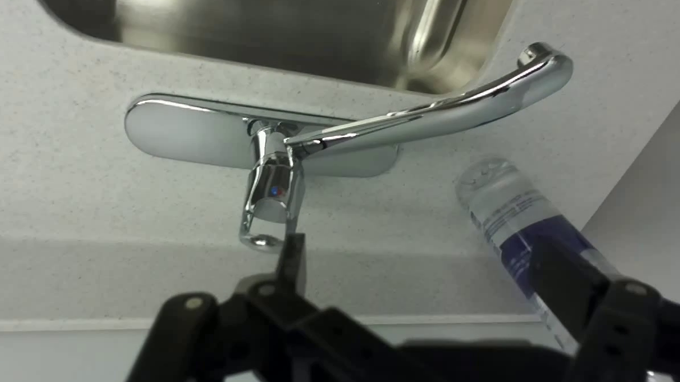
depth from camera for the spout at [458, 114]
27.0cm
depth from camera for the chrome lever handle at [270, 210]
30.4cm
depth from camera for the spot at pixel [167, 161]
39.3cm
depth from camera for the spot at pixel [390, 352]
8.5cm
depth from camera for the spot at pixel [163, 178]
40.3cm
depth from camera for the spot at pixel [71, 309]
35.9cm
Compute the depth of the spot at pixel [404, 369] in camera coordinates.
7.7cm
